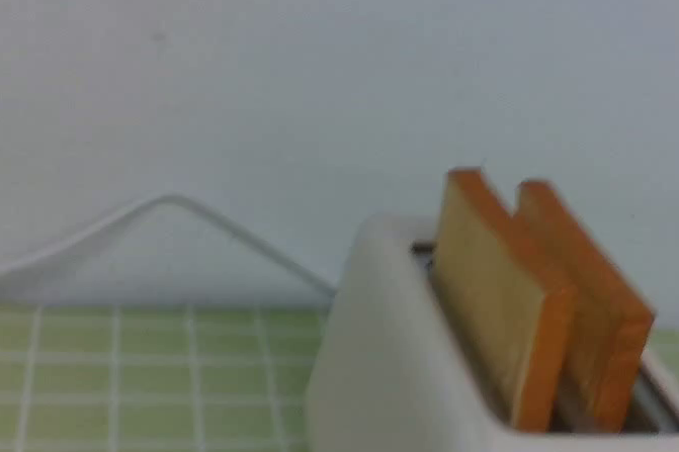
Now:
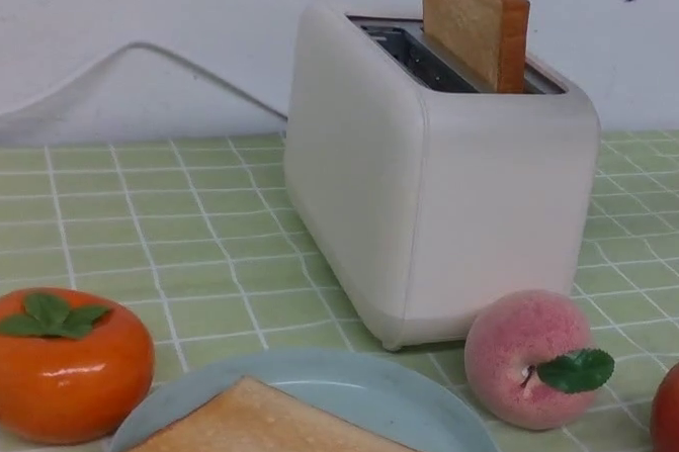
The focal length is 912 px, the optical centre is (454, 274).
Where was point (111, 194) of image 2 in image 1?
[97, 396]
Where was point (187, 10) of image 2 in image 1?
[233, 171]
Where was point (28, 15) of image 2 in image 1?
[43, 161]
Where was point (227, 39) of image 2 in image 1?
[274, 206]
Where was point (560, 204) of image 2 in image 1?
out of view
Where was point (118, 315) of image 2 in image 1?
out of view
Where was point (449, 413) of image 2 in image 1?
out of view
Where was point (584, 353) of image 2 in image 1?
out of view
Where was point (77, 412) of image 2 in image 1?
out of view
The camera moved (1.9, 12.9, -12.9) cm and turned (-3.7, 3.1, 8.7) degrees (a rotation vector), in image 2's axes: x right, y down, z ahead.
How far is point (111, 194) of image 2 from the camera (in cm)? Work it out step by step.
Match in image 1: (97, 396)
Lens distortion: small
Corrected for the turn = (97, 396) rotated by (3.7, -3.1, -8.7) degrees = (61, 396)
Disparity in y = 396 - 194 = 202 px
Pixels from centre = 396 - 274 = 122 px
Depth = (focal length · move down - pixels from centre · move ahead) / disparity = (912 · 12.9 - 122 · (-12.9)) / 202 = (11764.8 - (-1573.8)) / 202 = 13338.6 / 202 = 66.0 cm
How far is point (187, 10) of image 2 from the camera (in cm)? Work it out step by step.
Match in image 1: (233, 171)
Lens distortion: small
Corrected for the turn = (233, 171) rotated by (3.7, -3.1, -8.7) degrees = (160, 148)
Disparity in y = 148 - 10 = 138 px
Pixels from centre = 148 - 274 = -126 px
Depth = (focal length · move down - pixels from centre · move ahead) / disparity = (912 · 12.9 - (-126) · (-12.9)) / 138 = (11764.8 - 1625.4) / 138 = 10139.4 / 138 = 73.5 cm
